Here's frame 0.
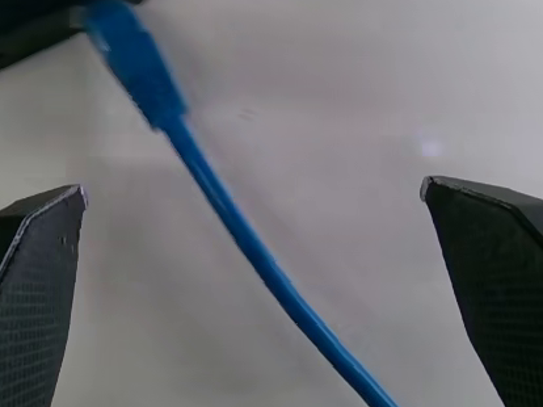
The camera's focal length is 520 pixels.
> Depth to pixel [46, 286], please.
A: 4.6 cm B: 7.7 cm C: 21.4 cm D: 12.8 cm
B: 7.7 cm
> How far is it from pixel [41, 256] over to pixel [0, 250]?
1.0 cm
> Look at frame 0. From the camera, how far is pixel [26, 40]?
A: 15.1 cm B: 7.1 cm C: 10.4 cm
C: 10.4 cm
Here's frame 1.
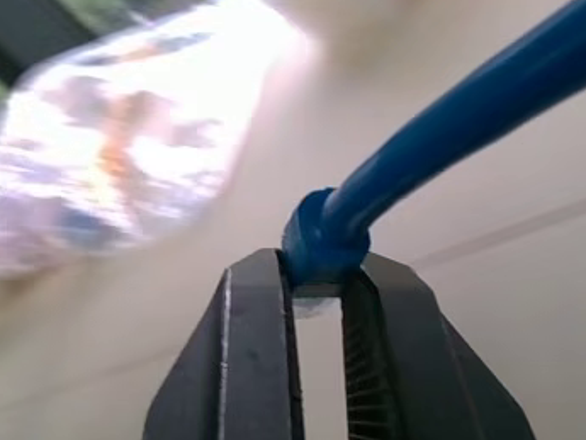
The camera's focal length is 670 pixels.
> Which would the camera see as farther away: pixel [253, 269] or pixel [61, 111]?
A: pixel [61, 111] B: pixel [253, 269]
A: pixel [61, 111]
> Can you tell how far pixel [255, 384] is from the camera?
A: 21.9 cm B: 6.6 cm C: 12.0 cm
B: 6.6 cm
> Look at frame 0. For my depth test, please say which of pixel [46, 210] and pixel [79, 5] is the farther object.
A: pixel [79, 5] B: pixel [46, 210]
A: pixel [79, 5]
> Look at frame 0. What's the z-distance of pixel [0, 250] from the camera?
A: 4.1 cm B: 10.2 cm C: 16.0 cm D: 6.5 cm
D: 6.5 cm
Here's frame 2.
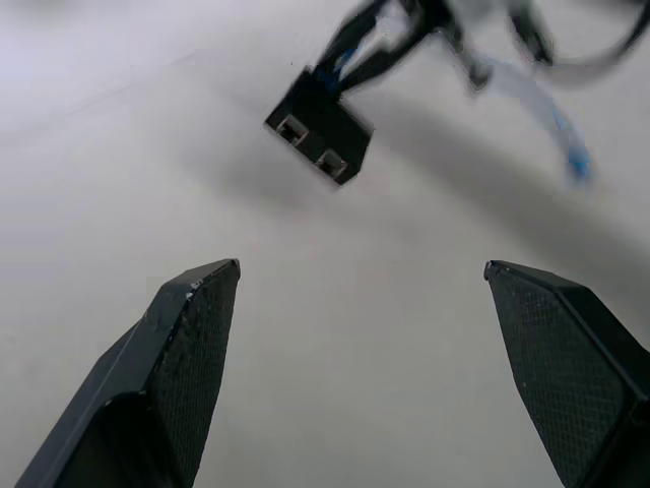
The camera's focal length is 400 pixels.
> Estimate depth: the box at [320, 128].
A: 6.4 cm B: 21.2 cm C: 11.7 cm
B: 21.2 cm
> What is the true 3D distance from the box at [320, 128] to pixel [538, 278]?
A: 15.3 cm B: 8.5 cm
A: 15.3 cm
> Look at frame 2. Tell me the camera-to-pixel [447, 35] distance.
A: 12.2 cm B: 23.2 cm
B: 23.2 cm
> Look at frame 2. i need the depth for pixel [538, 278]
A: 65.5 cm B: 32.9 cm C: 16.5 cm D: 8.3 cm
D: 8.3 cm
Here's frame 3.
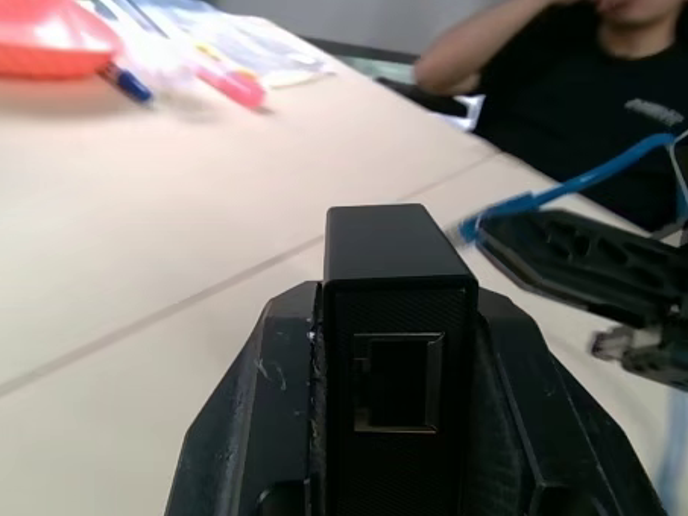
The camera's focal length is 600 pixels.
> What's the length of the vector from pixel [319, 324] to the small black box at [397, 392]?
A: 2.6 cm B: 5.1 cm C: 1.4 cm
C: 1.4 cm
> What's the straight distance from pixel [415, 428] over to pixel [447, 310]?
1.7 cm
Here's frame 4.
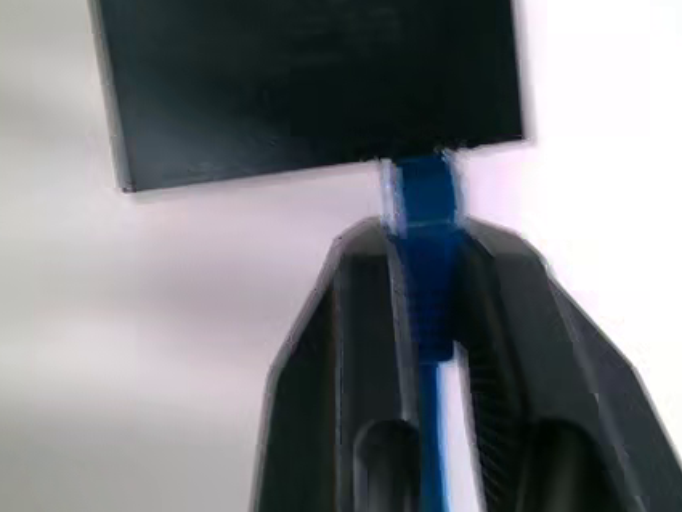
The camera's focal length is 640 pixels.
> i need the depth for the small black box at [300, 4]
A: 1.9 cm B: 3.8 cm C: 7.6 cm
C: 7.6 cm
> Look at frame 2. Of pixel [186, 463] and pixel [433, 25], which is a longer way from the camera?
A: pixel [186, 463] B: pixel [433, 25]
B: pixel [433, 25]
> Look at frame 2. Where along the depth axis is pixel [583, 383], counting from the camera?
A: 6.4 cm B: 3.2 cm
A: 6.4 cm
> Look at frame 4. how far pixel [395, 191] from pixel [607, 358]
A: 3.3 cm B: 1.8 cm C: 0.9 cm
A: 3.3 cm
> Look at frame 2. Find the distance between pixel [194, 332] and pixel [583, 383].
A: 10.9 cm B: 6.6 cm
B: 6.6 cm
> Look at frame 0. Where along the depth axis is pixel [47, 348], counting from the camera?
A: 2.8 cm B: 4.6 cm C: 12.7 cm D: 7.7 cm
D: 7.7 cm
